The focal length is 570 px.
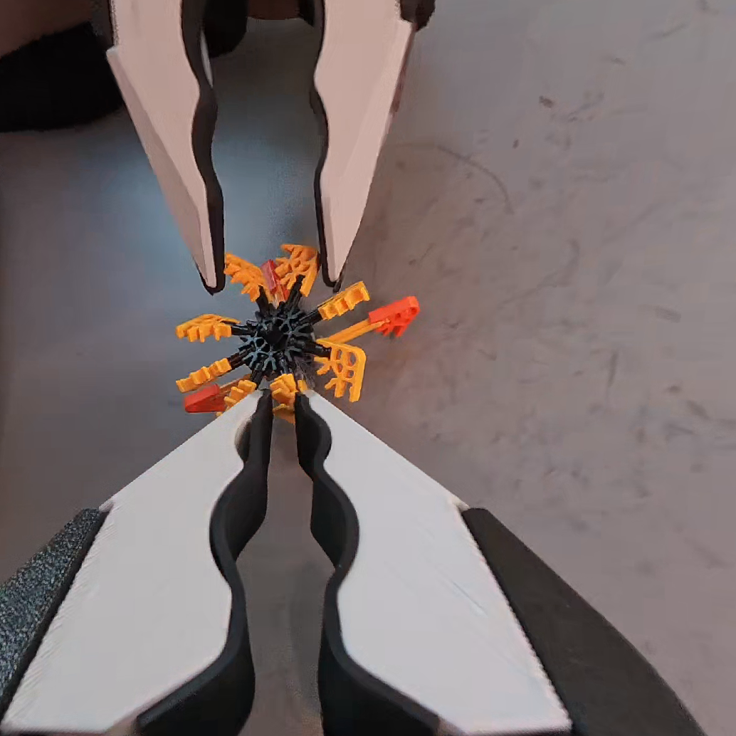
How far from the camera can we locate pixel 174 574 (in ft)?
0.249

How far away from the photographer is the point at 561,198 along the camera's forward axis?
193 millimetres

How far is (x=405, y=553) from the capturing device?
0.281 ft

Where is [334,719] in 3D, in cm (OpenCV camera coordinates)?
(-0.5, 4.7, 6.9)

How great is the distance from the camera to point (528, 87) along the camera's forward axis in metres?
0.215

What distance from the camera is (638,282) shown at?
175 millimetres

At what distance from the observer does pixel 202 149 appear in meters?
0.166

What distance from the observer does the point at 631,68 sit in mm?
206

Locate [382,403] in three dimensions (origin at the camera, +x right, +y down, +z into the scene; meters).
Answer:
(0.002, 0.014, 0.179)

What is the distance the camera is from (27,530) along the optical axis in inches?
7.73

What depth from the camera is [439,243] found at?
0.199 meters

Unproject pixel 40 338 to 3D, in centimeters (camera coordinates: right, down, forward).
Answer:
(-14.5, -1.1, 23.6)
